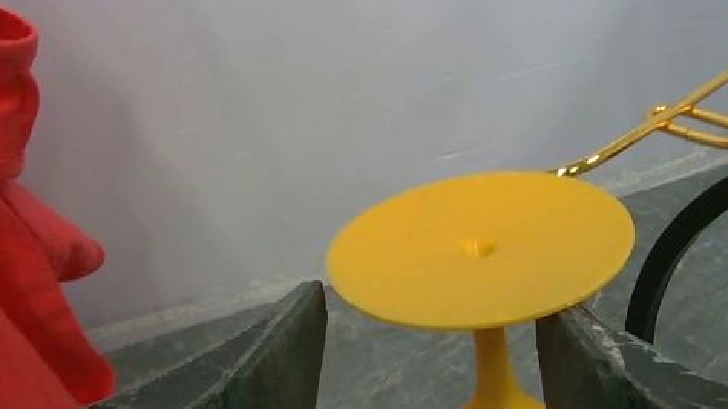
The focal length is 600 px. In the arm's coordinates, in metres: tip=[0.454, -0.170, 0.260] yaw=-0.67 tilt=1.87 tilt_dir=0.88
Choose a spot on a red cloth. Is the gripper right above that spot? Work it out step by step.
Red cloth: pixel (19, 362)
Spot straight below the gripper: (428, 292)
Error right in the picture ≈ -0.208 m
Error up in the picture ≈ 0.088 m (as if seen from straight overhead; perspective puts the point's pixel below the landing spot)
Picture right, in the arm's axes = (cos(yaw), sin(yaw)) = (cos(-0.67), sin(-0.67)) = (0.784, -0.621)
Picture up, in the arm's axes = (-sin(yaw), cos(yaw)) = (0.621, 0.784)
Move = error right × picture right + error up × picture up = -0.208 × (0.784, -0.621) + 0.088 × (0.621, 0.784) = (-0.108, 0.198) m
Target = tip + move = (0.454, -0.170) + (-0.108, 0.198) = (0.346, 0.028) m
Distance to move = √((-0.108)² + 0.198²) = 0.226 m
Lined up (within 0.02 m)? 0.226 ≥ 0.02, so no
